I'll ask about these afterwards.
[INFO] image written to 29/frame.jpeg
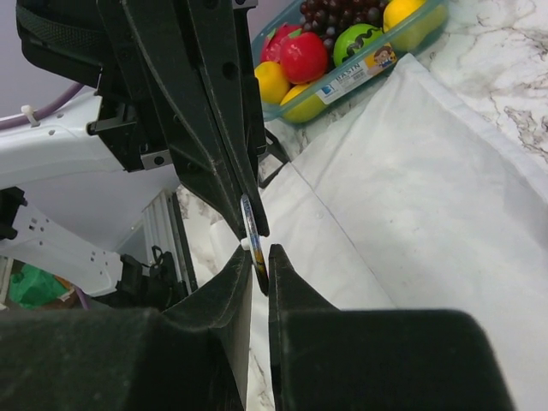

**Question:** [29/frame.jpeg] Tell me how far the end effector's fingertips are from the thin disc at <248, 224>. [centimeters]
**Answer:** The gap is 1.4 centimetres.

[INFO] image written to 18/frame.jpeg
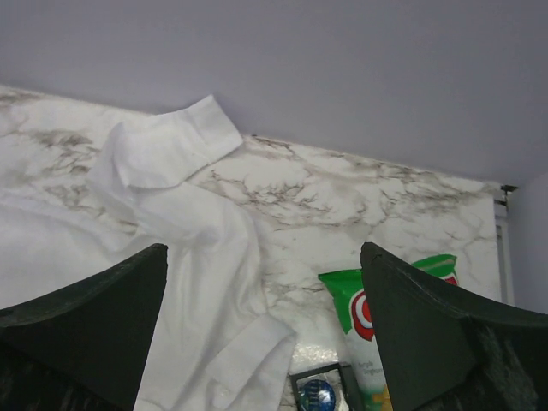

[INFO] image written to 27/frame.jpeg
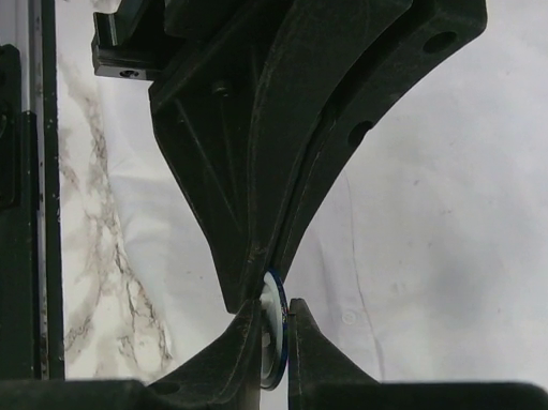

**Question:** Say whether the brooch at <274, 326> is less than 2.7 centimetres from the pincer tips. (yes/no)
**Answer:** Yes

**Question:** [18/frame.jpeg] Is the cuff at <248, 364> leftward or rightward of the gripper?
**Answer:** Hmm, left.

